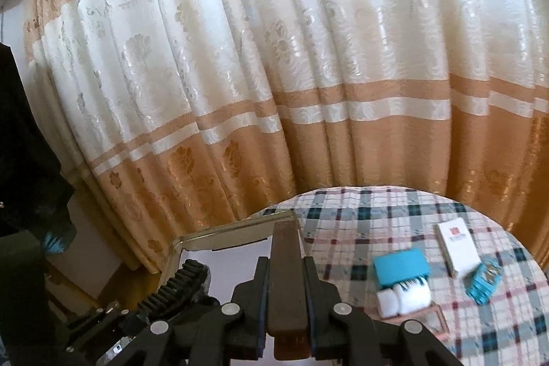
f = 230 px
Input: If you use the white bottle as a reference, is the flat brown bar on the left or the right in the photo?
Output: Left
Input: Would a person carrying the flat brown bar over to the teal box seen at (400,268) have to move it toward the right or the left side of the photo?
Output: Right
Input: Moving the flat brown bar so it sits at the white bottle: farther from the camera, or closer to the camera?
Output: Farther
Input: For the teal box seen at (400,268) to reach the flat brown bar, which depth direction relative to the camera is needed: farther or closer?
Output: Closer
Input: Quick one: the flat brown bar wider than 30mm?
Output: No
